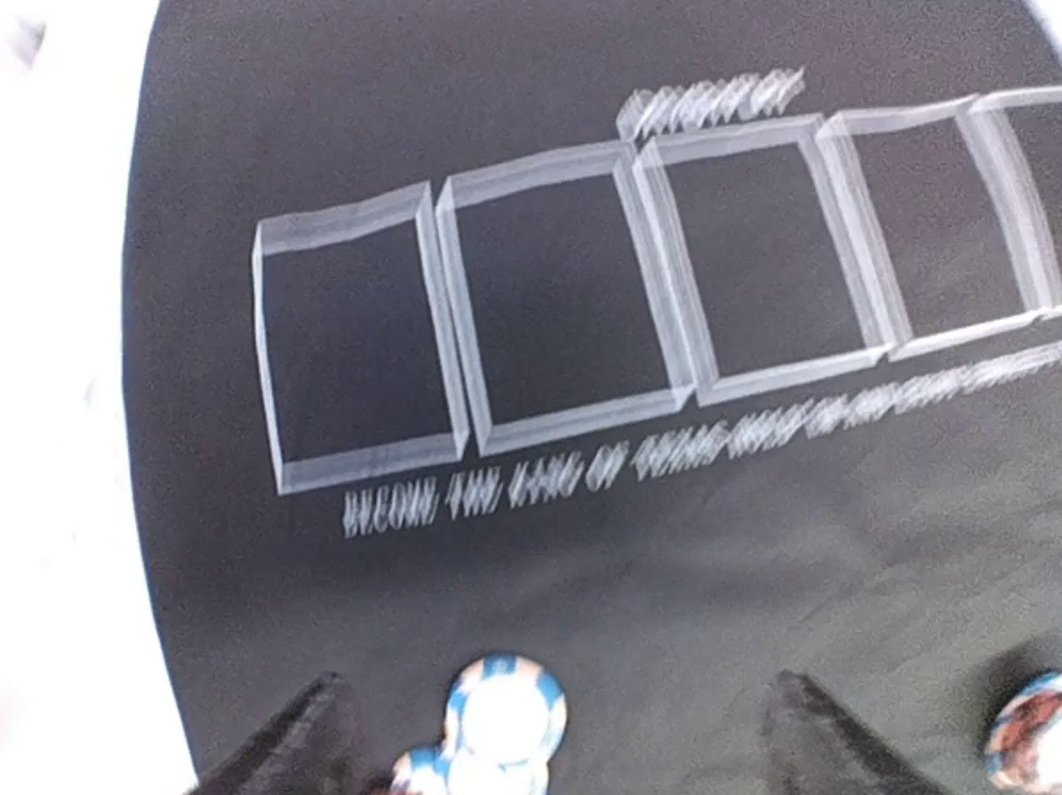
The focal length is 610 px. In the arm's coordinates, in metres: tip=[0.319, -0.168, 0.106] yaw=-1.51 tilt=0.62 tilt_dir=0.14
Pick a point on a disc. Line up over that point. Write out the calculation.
Disc: at (507, 712)
Spot straight below the gripper: (582, 613)
Offset right in the image ≈ -0.025 m
Offset up in the image ≈ -0.036 m
Image right, in the arm's axes = (cos(yaw), sin(yaw)) = (cos(-1.51), sin(-1.51)) = (0.061, -0.998)
Image up, in the arm's axes = (-sin(yaw), cos(yaw)) = (0.998, 0.061)
Move = offset right × image right + offset up × image up = -0.025 × (0.061, -0.998) + (-0.036) × (0.998, 0.061) = (-0.037, 0.023) m
New position = tip + move = (0.319, -0.168) + (-0.037, 0.023) = (0.282, -0.145) m
Length of the move = √((-0.037)² + 0.023²) = 0.044 m
Lined up to begin with (within 0.02 m)? 0.044 ≥ 0.02, so no
